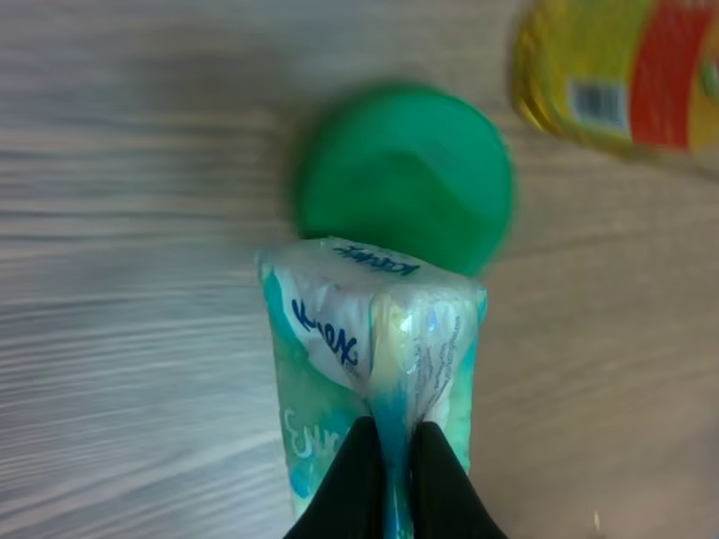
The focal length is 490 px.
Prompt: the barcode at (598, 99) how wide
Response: 1.4 cm

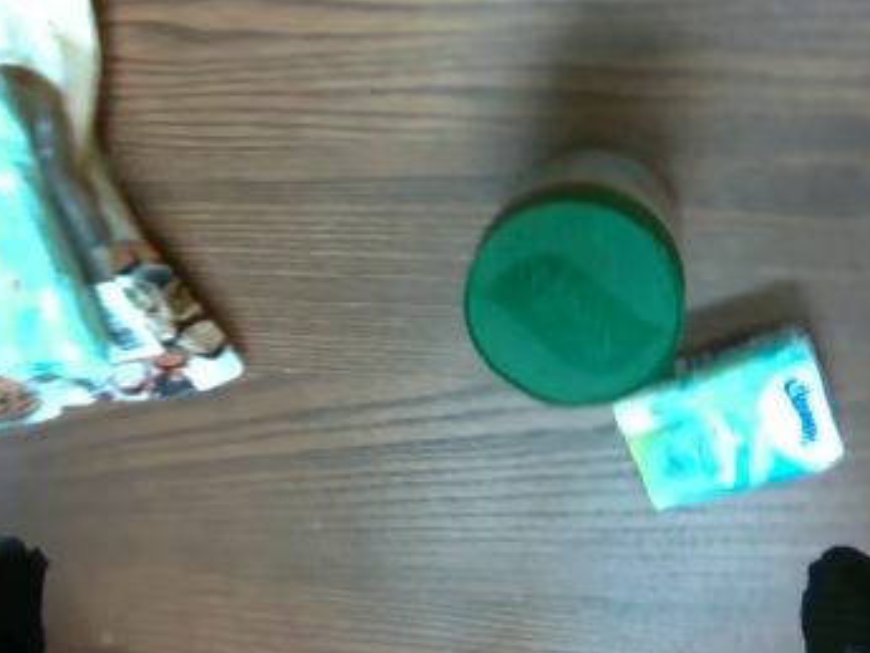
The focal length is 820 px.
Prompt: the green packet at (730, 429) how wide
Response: 7.3 cm

